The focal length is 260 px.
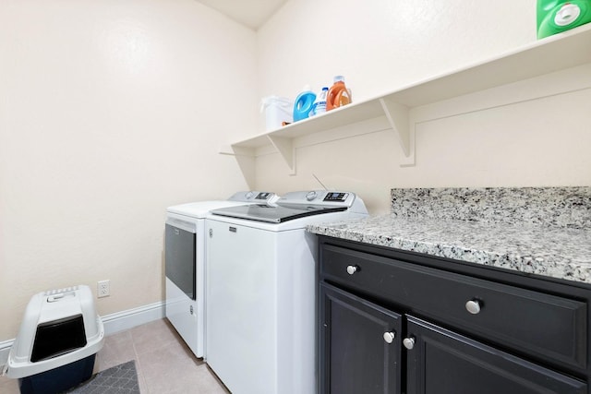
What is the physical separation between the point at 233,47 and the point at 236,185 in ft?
4.23

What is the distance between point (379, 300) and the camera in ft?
2.93

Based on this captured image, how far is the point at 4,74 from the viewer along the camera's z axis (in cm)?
152

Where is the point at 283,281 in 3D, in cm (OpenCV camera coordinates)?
(-5, 34, 104)

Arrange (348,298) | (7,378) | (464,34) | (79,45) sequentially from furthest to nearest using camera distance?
(79,45), (7,378), (464,34), (348,298)

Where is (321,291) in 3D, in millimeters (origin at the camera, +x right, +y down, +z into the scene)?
(109, 391, 1090)

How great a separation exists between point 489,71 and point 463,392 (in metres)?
1.07

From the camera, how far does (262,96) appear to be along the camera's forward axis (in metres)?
2.56

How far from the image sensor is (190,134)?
7.22 ft

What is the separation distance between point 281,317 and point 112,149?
67.2 inches

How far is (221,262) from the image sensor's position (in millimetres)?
1348

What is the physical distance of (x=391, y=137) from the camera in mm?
1484

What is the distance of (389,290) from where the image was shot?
0.85 metres

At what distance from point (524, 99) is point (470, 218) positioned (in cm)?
52

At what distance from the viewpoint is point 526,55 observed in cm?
88

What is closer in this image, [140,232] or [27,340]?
[27,340]

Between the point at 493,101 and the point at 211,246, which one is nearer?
the point at 493,101

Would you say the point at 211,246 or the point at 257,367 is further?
the point at 211,246

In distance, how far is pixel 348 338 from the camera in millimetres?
979

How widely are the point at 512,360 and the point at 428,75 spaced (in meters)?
1.25

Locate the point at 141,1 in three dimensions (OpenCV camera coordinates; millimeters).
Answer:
(-1154, -1469, 1968)

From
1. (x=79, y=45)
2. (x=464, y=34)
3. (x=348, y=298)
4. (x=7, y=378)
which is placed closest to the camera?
(x=348, y=298)

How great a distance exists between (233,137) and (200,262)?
1.34m
